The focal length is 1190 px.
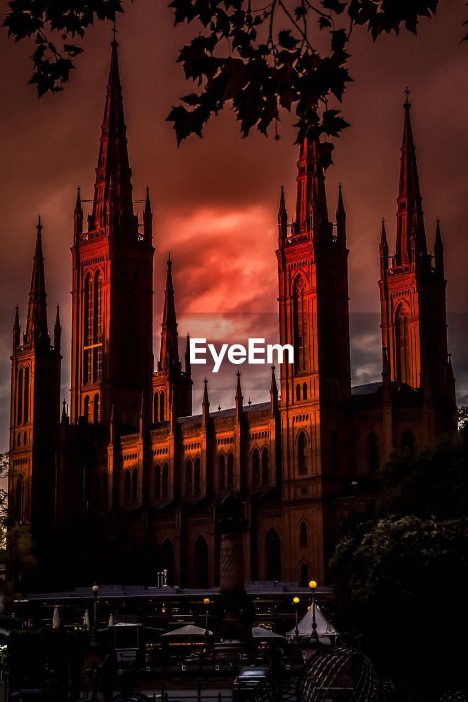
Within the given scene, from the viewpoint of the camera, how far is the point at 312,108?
12.2 metres

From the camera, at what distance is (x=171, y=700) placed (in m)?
33.8

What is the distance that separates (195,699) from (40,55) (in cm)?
2912

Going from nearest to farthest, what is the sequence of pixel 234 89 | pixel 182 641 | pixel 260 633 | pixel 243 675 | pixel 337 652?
pixel 234 89, pixel 337 652, pixel 243 675, pixel 260 633, pixel 182 641

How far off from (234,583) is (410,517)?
13453mm

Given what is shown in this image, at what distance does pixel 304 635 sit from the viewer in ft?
206

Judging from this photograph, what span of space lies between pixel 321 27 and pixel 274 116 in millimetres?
1064

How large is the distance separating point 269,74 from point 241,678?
25.8 meters

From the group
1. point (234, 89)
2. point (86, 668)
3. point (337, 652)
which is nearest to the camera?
point (234, 89)

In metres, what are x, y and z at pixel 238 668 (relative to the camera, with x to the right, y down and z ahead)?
(0.19, 12.04, 44.88)

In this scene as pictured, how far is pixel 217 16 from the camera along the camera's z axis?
12.0 m

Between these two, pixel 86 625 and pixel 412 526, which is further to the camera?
pixel 86 625

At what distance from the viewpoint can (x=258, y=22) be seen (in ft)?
39.5

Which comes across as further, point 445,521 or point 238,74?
point 445,521

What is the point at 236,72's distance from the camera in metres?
11.0

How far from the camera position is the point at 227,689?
42.4m

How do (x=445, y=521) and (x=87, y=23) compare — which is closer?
(x=87, y=23)

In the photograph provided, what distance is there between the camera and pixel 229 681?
43.8 m

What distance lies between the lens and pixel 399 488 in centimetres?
6088

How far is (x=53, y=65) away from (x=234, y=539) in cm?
3913

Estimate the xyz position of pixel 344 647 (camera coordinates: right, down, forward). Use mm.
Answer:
(1958, 5248, 20938)

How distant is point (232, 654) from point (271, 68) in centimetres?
3741

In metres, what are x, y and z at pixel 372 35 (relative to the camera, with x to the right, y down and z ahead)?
(1.34, -3.04, 11.43)
